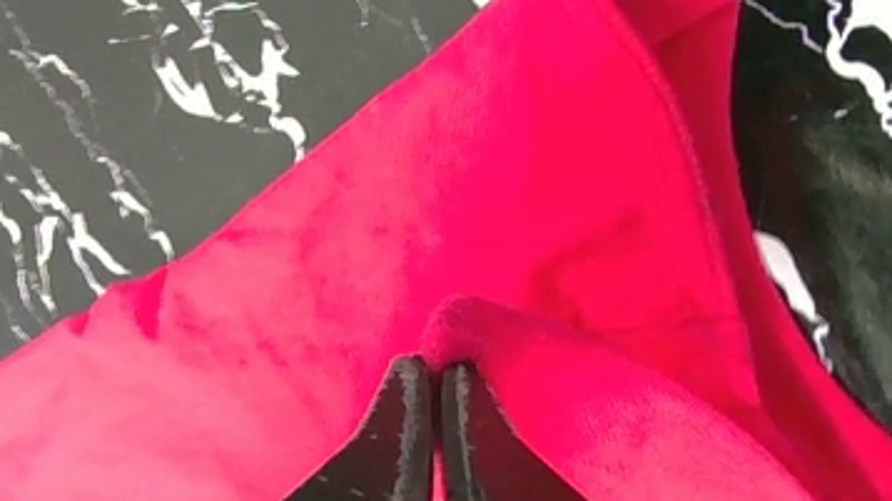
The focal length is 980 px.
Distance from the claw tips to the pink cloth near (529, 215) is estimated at 8.8 centimeters.
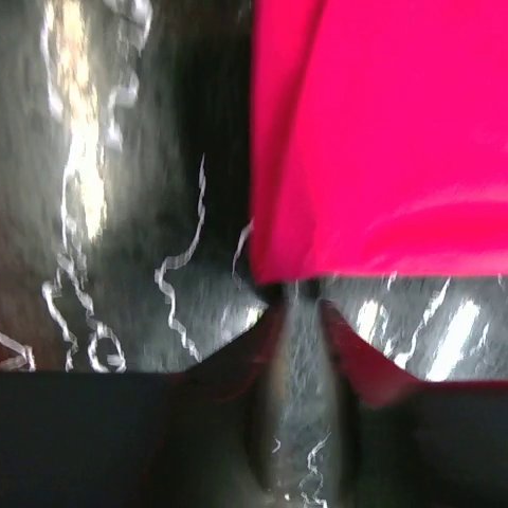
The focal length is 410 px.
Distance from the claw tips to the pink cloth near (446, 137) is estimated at 7.5 centimeters.
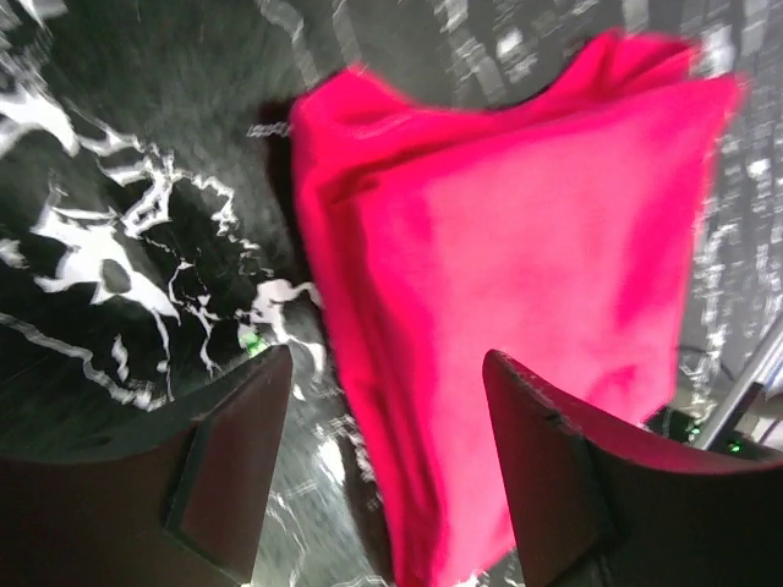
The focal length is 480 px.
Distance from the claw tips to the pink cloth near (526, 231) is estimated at 7.7 centimeters.
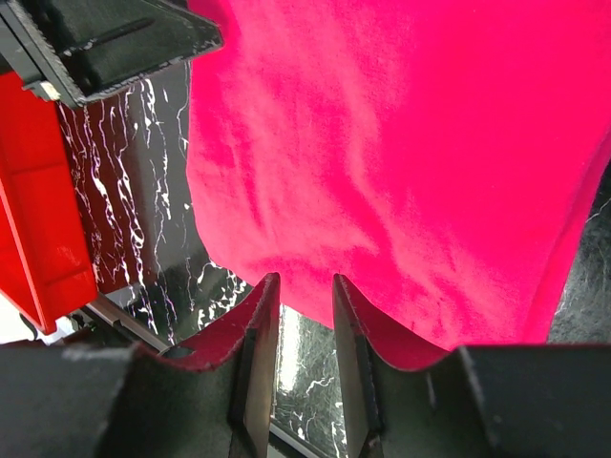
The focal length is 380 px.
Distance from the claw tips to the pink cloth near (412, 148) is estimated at 8.5 centimeters.
